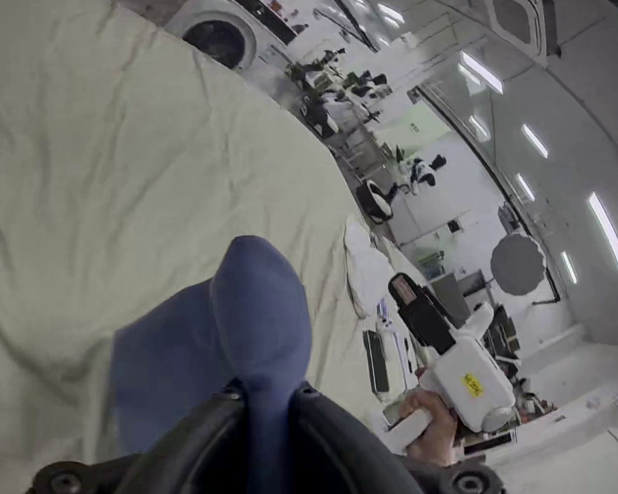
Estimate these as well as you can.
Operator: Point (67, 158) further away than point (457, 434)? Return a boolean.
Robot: False
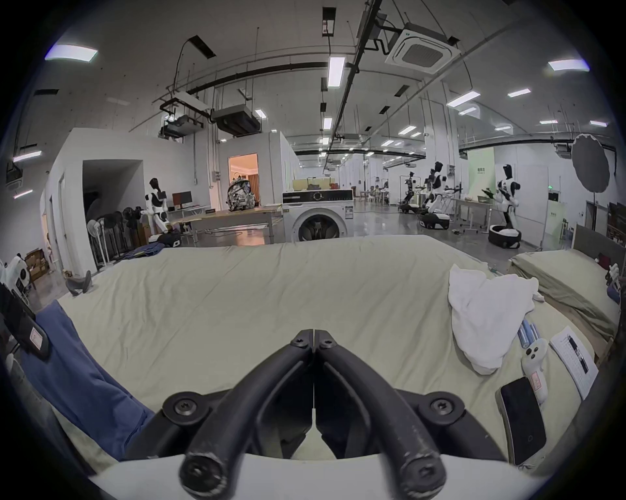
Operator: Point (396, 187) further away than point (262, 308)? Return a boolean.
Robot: True
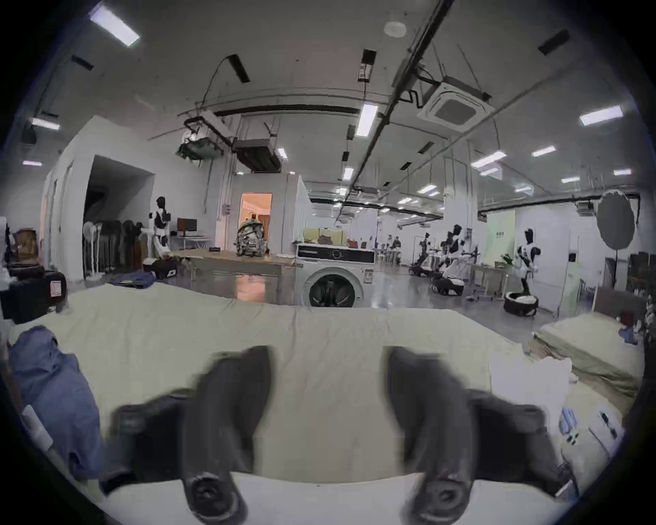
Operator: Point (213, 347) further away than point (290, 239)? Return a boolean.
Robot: False
